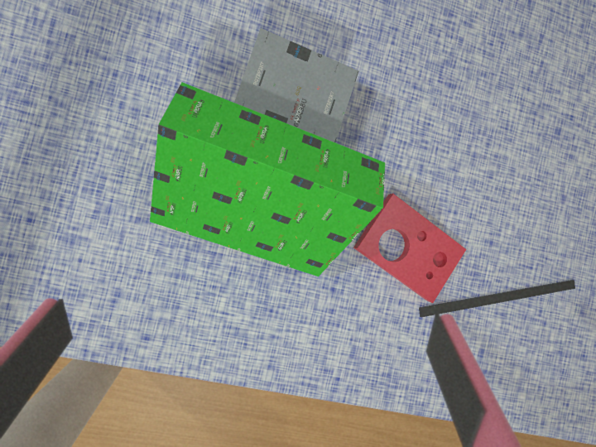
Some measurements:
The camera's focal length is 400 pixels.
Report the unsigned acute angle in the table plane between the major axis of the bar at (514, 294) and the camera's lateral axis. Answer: 7 deg.
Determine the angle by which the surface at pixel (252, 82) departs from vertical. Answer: 90 deg.
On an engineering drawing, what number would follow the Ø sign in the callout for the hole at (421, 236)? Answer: 1 centimetre.
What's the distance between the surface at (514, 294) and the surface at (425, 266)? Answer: 13 centimetres.
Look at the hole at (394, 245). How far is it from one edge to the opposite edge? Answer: 4 centimetres.
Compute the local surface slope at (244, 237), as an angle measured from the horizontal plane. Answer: 58 deg.
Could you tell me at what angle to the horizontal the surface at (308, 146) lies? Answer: 32 deg.
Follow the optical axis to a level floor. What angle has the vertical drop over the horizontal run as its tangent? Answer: 79 deg.
